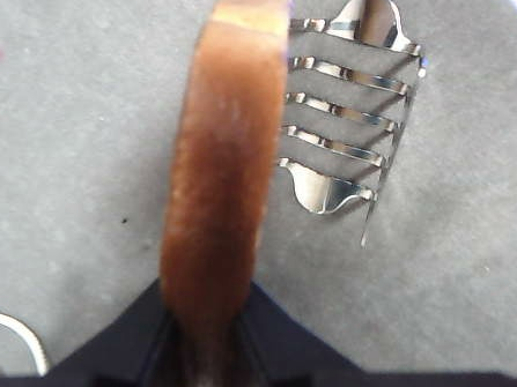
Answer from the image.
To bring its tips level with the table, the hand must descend 0.174 m.
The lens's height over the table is 0.270 m.
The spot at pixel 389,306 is 0.000 m above the table.
